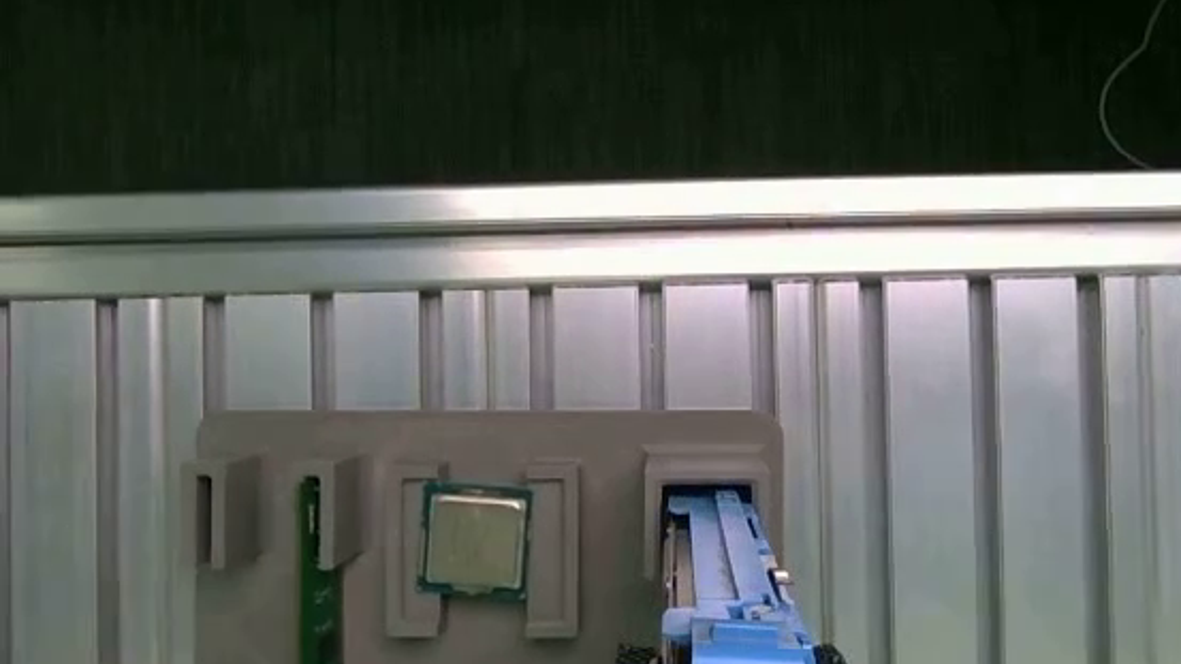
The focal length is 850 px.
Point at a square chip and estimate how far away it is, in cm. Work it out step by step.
Pixel: (477, 526)
Edge pixels: (470, 595), (478, 486)
Size in pixels = √((478 - 470)² + (595 - 486)²) = 109 px
True size ≈ 3.6 cm
Distance from the camera = focal length × true size / size in pixels = 850 × 3.6 / 109 = 28.1 cm
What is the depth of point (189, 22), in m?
1.142
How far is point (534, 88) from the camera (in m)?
1.140
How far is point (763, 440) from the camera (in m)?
0.296
